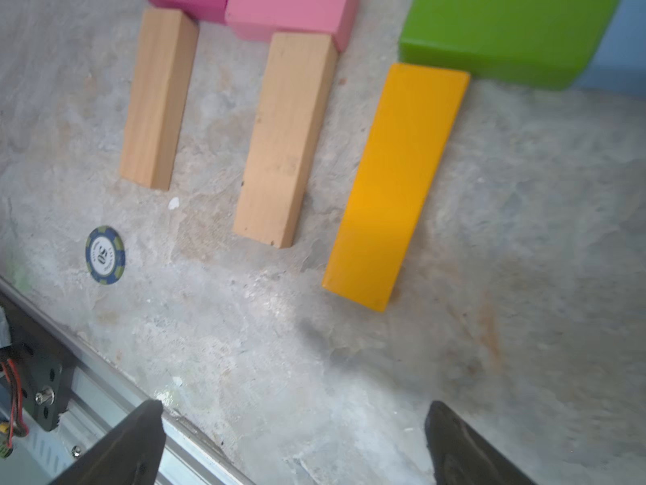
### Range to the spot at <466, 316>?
About 0.125 meters from the camera.

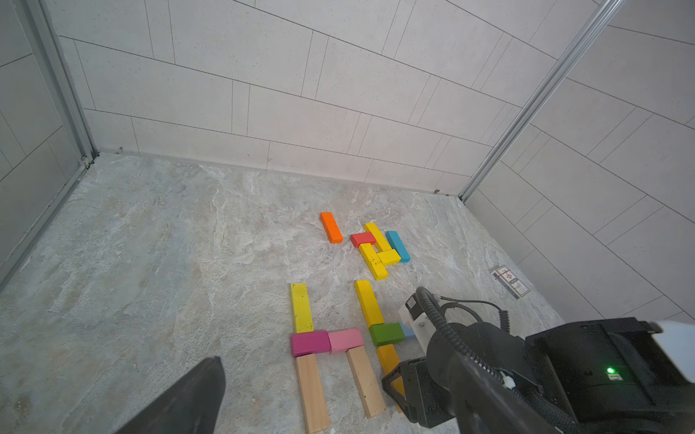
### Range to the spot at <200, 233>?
About 0.459 meters from the camera.

